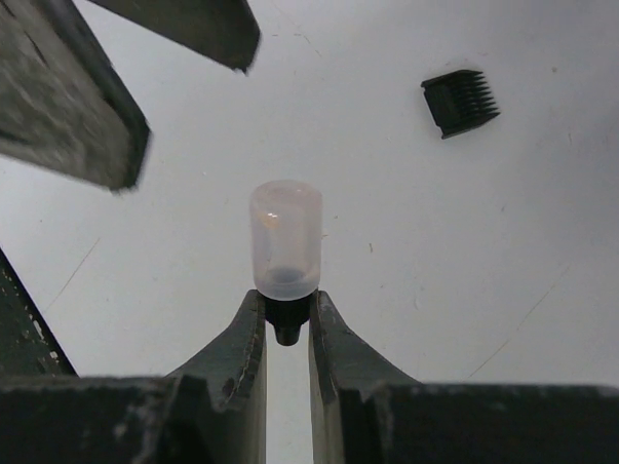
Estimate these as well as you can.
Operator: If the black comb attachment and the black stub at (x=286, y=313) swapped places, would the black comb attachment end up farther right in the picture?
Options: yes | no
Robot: no
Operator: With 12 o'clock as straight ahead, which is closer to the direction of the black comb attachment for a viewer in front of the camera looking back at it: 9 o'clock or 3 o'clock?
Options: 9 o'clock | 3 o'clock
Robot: 9 o'clock
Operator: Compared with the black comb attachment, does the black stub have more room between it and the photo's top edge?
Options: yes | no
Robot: yes
